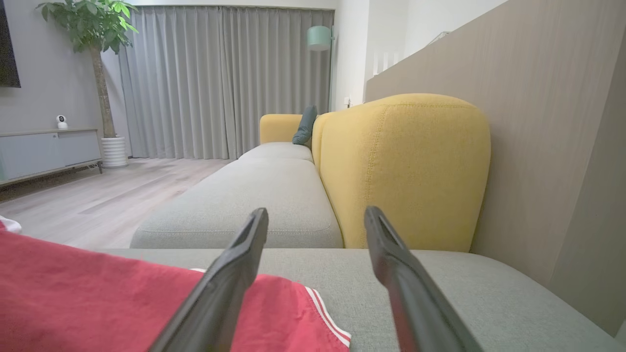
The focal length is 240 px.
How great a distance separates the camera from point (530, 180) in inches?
18.62

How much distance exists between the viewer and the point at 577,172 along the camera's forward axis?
0.386 meters

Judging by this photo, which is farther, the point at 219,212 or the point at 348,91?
the point at 348,91

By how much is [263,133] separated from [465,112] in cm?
259.6

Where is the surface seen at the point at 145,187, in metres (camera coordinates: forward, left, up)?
(2.146, 1.514, 0.067)

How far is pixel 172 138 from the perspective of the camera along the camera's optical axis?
143.72 inches

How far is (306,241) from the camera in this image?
624 millimetres

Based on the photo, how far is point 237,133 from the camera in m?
3.704

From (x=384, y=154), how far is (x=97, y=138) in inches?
129.95

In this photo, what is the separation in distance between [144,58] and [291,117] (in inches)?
96.21

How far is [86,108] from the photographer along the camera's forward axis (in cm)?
276.0

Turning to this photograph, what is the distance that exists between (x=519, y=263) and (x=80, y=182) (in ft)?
10.726

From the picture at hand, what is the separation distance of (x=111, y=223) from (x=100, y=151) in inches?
71.76

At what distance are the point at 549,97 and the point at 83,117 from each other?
3.981 meters

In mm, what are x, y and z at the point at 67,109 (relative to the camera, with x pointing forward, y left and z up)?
(2514, 2699, 946)

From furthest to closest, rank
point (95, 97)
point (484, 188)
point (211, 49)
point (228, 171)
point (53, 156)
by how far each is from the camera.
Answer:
point (211, 49) → point (95, 97) → point (53, 156) → point (228, 171) → point (484, 188)

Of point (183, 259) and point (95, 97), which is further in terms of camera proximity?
point (95, 97)

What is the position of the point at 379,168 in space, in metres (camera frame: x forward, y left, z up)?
(0.535, -0.146, 0.060)

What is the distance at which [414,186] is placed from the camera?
21.07 inches

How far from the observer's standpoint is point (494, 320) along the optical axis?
0.958ft

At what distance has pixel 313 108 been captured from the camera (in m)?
2.404

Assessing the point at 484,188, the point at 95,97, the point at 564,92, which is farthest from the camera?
the point at 95,97

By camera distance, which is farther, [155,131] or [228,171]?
[155,131]
